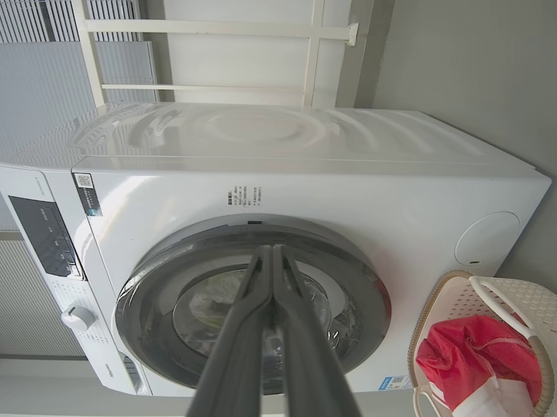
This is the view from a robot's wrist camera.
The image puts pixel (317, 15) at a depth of 88.7cm.
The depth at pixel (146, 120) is 53.1cm.
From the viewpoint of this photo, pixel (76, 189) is 35.5cm away.
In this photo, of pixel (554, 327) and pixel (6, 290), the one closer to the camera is pixel (554, 327).
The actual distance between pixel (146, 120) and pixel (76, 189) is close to 22.8cm.
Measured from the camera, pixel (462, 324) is 41.9cm away.
